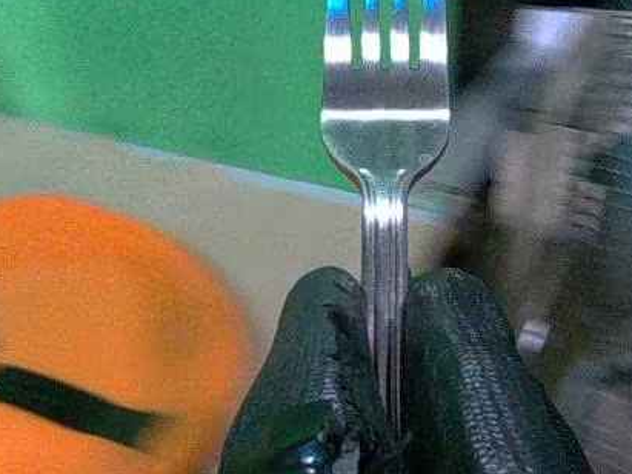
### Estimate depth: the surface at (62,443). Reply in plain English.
That's 21.8 centimetres.

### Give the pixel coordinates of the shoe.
I can't see the shoe here.

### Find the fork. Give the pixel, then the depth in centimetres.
(385,116), 11.9 centimetres

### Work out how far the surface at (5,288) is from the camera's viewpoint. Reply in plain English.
About 28.9 centimetres.

